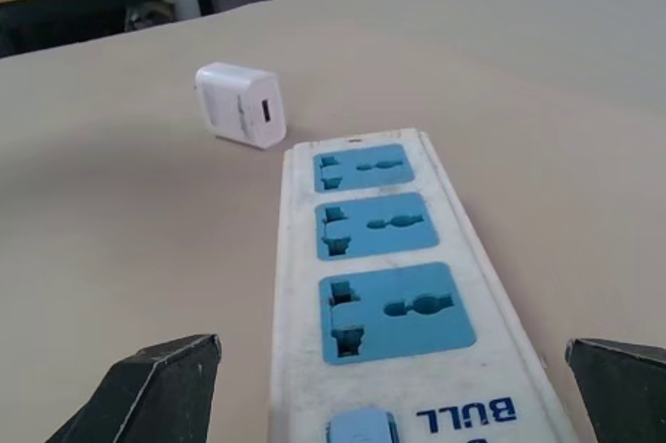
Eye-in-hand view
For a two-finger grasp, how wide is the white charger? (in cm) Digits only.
5.3
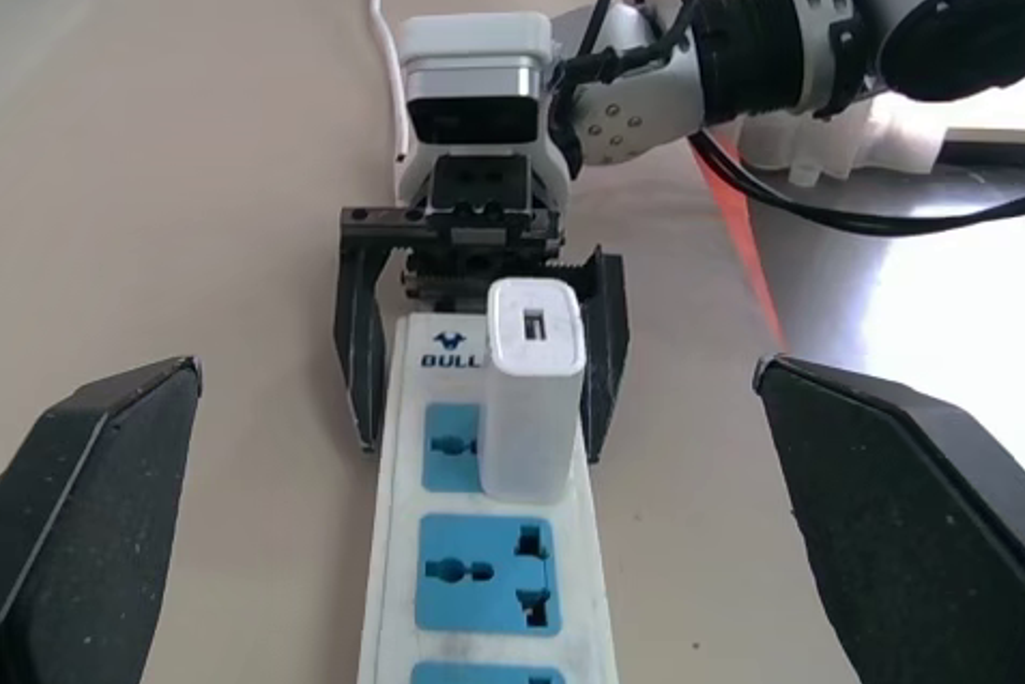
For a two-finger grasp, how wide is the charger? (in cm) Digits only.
2.2
